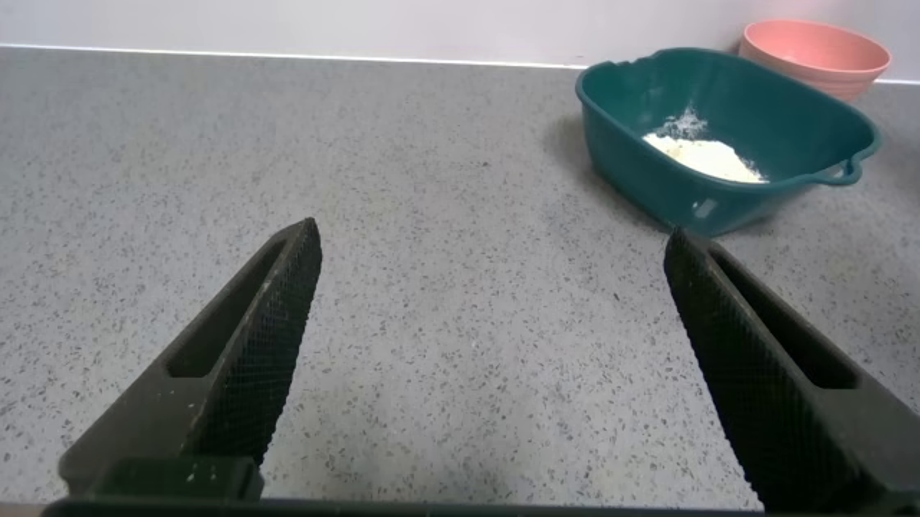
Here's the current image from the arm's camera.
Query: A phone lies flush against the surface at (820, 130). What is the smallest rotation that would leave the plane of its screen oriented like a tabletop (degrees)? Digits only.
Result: 74
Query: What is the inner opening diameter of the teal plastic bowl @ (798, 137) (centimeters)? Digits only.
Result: 21
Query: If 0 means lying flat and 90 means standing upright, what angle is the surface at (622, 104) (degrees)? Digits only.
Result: 62
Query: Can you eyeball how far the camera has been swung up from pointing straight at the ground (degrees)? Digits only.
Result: 44
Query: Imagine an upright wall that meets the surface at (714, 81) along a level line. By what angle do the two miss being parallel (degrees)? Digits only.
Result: 18
